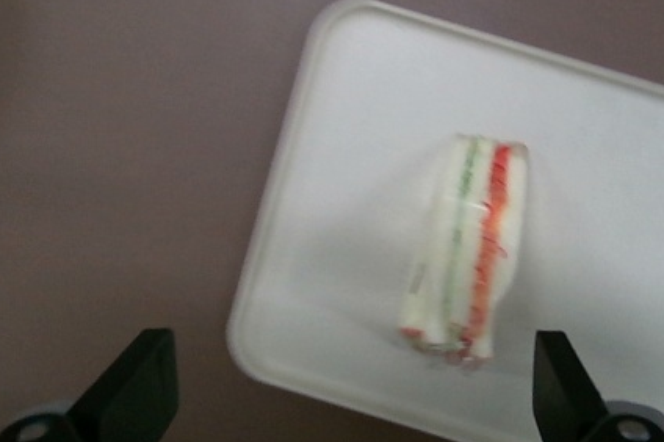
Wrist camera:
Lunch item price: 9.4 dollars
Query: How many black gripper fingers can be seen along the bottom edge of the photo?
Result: Two gripper fingers
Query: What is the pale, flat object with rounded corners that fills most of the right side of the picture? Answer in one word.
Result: Tray
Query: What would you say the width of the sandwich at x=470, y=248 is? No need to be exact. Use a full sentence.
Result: The sandwich at x=470, y=248 is approximately 6 centimetres in width.
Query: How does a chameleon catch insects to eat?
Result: A chameleon catches insects by shooting out its long, sticky tongue.
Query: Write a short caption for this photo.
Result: A wrapped sandwich with red and green filling lies on a white tray between two gripper fingers.
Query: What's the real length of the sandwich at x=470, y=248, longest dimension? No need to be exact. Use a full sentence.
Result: A ruler laid along the sandwich at x=470, y=248 would read about 14 centimetres.
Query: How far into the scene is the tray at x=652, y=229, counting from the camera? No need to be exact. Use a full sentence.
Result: From the viewpoint of this photo, the tray at x=652, y=229 is 40 centimetres away.
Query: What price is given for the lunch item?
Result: 9.4 dollars
